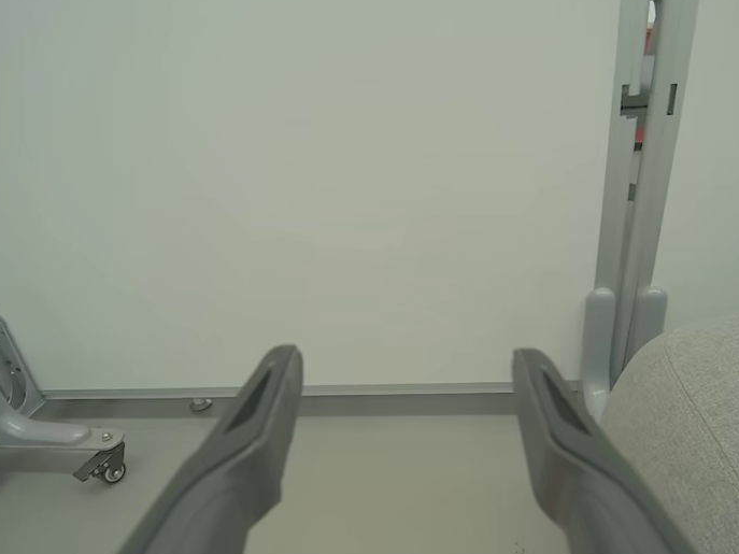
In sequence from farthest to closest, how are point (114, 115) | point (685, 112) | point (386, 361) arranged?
point (386, 361)
point (114, 115)
point (685, 112)

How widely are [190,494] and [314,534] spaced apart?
65.5 centimetres

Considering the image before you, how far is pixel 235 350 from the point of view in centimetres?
82.0

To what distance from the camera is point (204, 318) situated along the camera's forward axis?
80.3cm

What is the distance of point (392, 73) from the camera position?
63.0cm

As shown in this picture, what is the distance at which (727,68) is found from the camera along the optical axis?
0.578m

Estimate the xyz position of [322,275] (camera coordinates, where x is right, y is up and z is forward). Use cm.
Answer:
(-6.5, 0.0, 74.9)

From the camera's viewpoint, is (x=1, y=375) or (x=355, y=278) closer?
(x=355, y=278)

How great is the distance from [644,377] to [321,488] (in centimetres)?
47.8

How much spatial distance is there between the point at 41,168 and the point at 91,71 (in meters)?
0.160

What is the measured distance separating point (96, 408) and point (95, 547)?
30.0 centimetres

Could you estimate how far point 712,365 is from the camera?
0.368m

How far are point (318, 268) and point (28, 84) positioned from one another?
43.2 centimetres

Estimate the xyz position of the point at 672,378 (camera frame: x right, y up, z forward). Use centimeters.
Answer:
(22.9, -7.6, 38.2)

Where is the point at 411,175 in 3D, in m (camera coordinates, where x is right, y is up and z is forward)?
(0.055, 0.126, 0.675)

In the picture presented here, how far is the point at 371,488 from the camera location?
2.336ft

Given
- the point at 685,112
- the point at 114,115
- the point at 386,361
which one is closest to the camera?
the point at 685,112

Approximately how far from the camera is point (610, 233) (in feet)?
2.207

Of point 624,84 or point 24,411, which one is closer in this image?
point 624,84

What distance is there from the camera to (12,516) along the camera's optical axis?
748mm

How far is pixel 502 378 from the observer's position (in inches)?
30.58

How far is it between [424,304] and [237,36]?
41.0 cm

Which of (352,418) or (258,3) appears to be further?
(352,418)
